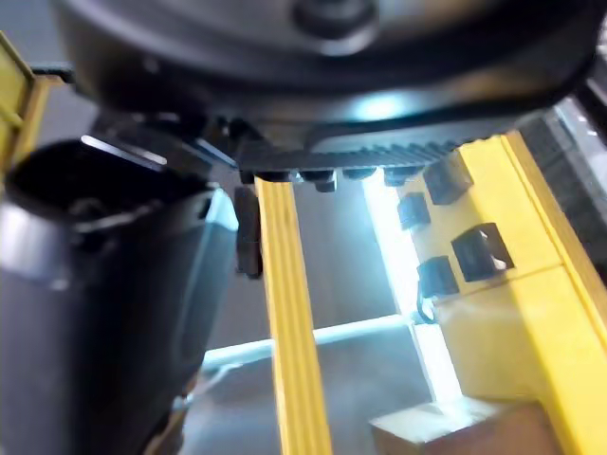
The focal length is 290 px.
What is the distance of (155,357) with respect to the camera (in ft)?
0.195

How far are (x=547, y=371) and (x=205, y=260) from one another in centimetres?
76.4

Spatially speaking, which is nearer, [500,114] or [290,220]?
[500,114]

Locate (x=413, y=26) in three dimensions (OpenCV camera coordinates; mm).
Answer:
(15, -30, 42)

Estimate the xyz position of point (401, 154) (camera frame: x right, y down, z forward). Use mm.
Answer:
(21, -18, 65)

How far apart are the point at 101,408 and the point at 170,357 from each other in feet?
0.049

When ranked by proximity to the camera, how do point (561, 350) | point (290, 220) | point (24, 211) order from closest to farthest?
1. point (24, 211)
2. point (290, 220)
3. point (561, 350)

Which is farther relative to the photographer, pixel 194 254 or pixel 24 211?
pixel 194 254

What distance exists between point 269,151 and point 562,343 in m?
0.722

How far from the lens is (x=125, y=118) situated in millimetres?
53

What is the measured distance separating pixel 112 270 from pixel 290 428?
35.0cm

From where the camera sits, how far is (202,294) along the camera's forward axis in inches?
2.75

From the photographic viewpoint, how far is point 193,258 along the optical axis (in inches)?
2.48

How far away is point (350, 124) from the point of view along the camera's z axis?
0.053 meters

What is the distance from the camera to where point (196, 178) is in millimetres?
61

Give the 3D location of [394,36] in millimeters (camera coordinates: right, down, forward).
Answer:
(13, -29, 43)

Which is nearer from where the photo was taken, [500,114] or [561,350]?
[500,114]

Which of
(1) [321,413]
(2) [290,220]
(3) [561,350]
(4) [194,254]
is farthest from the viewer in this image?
(3) [561,350]

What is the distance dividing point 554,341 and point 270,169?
0.724 metres

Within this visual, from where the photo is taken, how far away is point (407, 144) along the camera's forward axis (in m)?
0.060

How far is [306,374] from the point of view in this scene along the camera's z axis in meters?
0.342

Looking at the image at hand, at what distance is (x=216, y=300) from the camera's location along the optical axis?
77 millimetres

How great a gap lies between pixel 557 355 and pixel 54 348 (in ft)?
2.503
